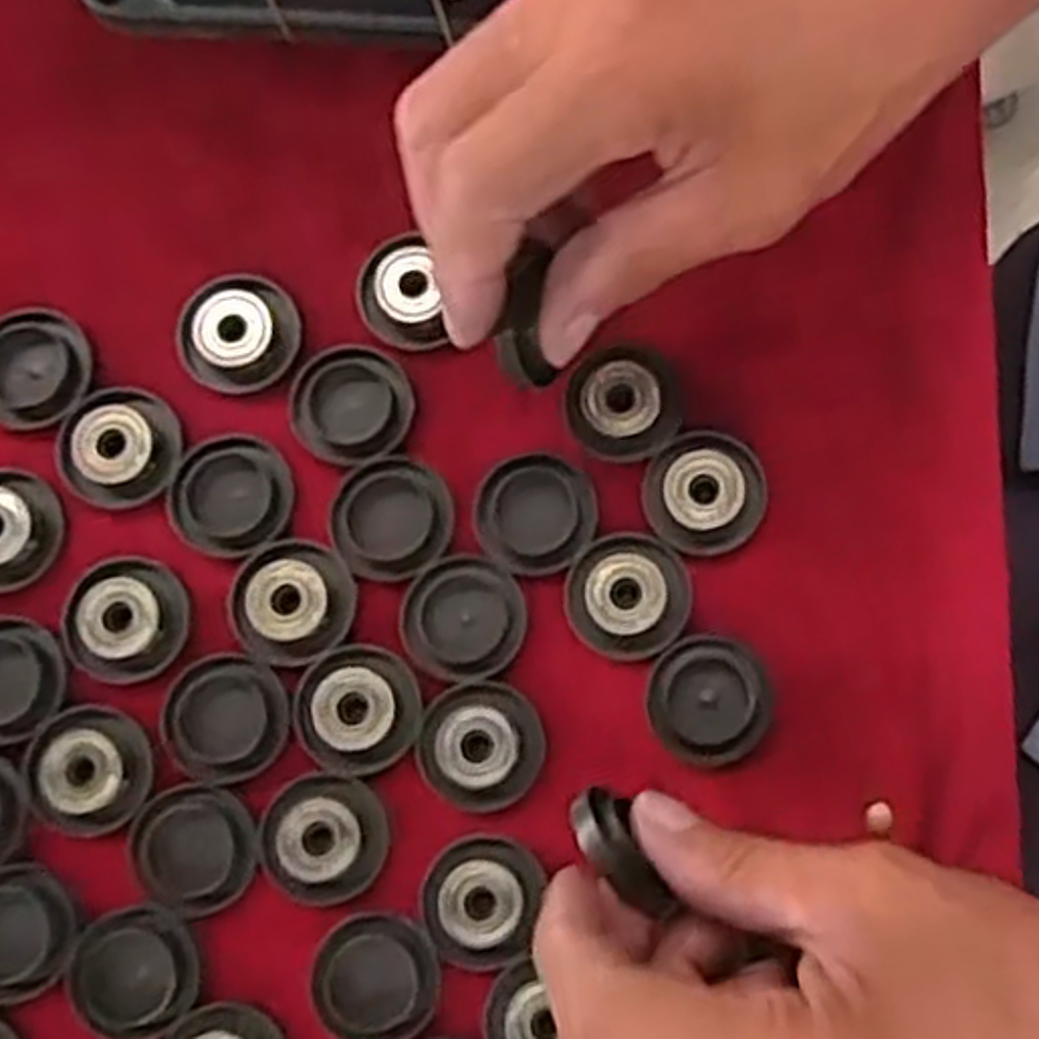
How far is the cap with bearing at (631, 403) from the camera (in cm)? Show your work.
Edges: (564, 406), (684, 406)
Real size ≈ 3.2 cm
Size in the image = 684 − 564 = 120 px
Focal length ≈ 1300 px
Distance from the camera = focal length × real size / size in the image = 1300 × 3.2 / 120 = 34.7 cm
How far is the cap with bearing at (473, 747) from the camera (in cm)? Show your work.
Edges: (482, 681), (482, 813)
Real size ≈ 3.5 cm
Size in the image = 813 − 681 = 132 px
Distance from the camera = focal length × real size / size in the image = 1300 × 3.5 / 132 = 34.5 cm
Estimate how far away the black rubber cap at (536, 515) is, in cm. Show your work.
Edges: (474, 515), (597, 515)
Real size ≈ 3.3 cm
Size in the image = 597 − 474 = 123 px
Distance from the camera = focal length × real size / size in the image = 1300 × 3.3 / 123 = 34.9 cm
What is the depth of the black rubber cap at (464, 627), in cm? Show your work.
Edges: (399, 619), (528, 619)
Real size ≈ 3.4 cm
Size in the image = 528 − 399 = 129 px
Distance from the camera = focal length × real size / size in the image = 1300 × 3.4 / 129 = 34.3 cm
